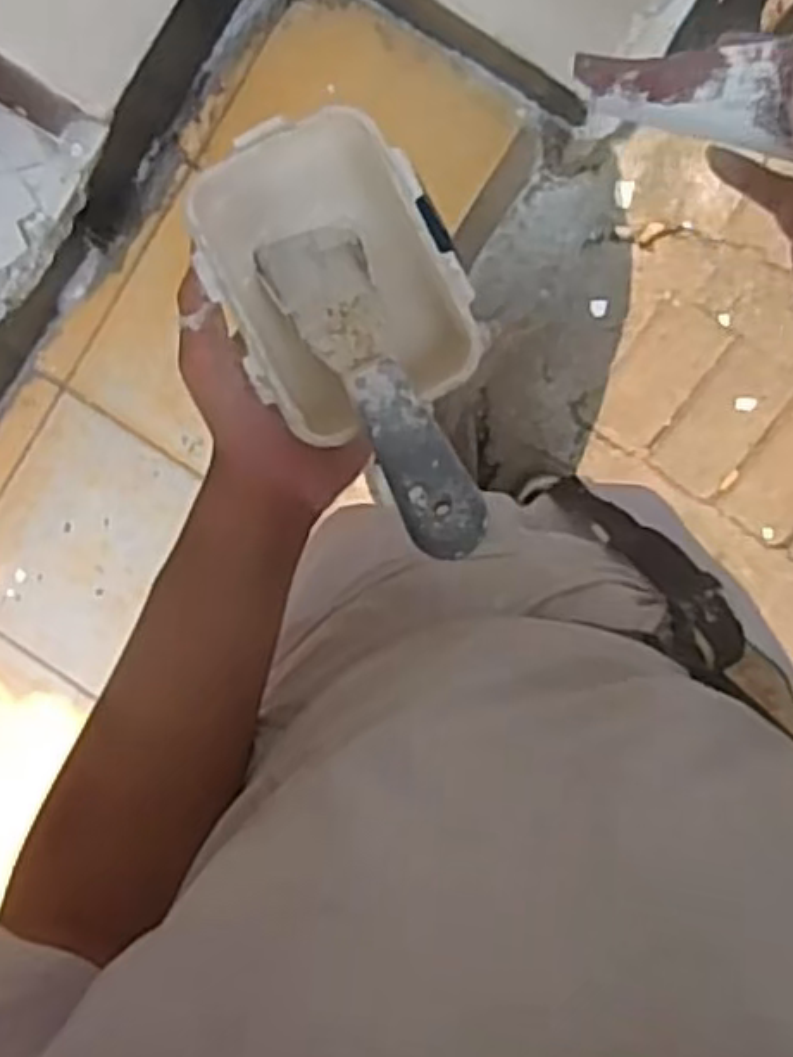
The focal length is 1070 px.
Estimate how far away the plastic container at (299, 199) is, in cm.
49.8
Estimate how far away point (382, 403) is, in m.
0.472
